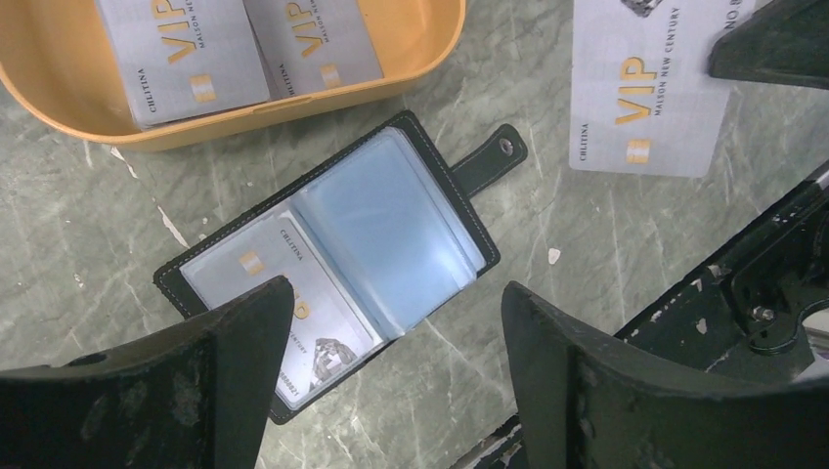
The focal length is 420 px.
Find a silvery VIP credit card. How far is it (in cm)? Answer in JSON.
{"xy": [182, 41], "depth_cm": 17.7}
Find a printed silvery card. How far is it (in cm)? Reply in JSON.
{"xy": [648, 100], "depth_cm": 15.8}
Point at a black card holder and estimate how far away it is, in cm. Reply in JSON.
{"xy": [461, 180], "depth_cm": 24.5}
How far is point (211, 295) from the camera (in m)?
0.209
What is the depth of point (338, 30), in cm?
21.7
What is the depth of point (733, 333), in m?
0.309
